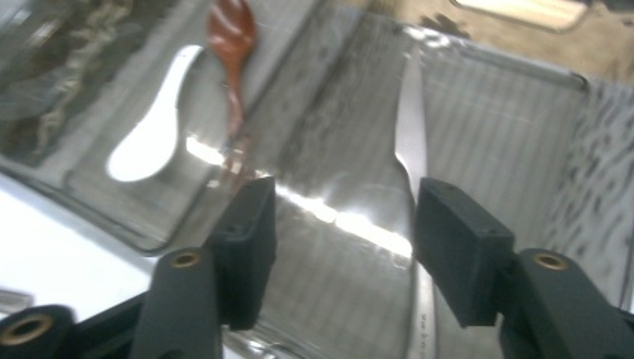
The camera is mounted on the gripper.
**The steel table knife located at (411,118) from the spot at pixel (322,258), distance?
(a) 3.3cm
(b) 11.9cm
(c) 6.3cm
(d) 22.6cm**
b

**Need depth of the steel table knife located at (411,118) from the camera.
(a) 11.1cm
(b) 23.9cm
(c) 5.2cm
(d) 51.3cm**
b

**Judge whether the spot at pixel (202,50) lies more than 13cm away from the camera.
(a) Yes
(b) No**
a

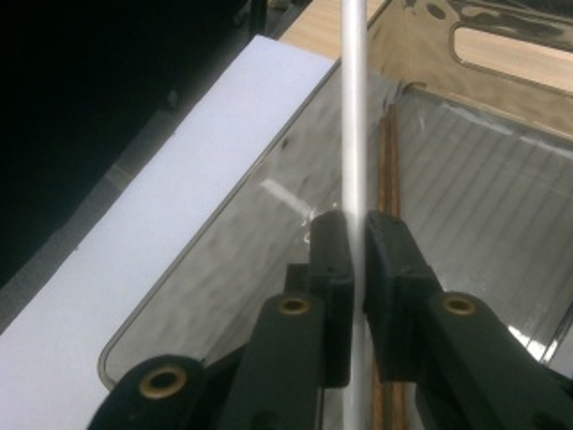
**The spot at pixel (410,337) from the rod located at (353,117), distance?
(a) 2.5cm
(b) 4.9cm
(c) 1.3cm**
b

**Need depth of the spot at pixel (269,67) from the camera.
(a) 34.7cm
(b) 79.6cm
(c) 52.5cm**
a

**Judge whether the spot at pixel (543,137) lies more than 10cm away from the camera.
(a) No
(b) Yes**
b

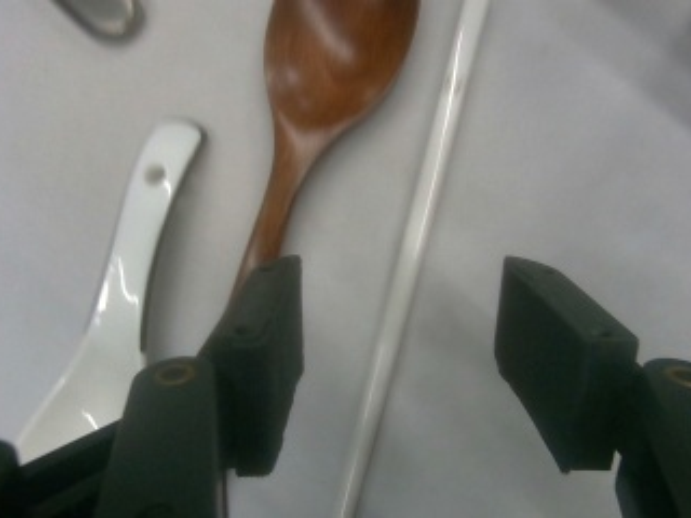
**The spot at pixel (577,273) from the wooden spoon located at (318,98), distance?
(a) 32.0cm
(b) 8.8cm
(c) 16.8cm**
b

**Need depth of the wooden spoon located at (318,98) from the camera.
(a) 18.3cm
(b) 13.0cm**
b

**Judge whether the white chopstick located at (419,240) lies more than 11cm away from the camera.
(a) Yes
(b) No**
a

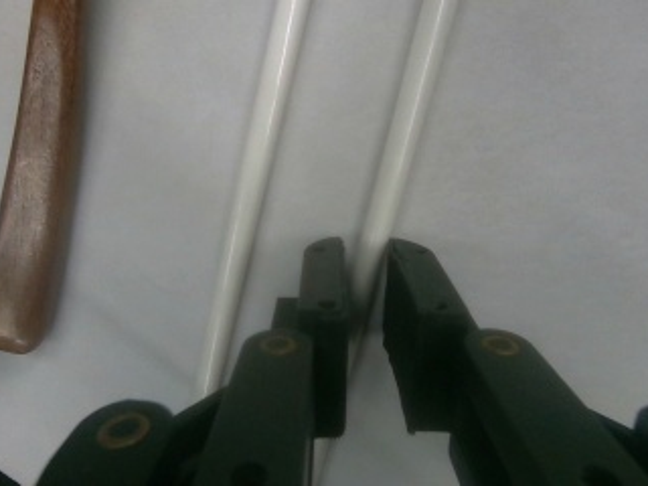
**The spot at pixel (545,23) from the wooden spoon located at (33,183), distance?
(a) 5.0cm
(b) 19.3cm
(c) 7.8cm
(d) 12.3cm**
d

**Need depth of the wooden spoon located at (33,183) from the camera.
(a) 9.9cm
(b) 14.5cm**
a

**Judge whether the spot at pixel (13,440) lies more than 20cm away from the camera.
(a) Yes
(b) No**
b

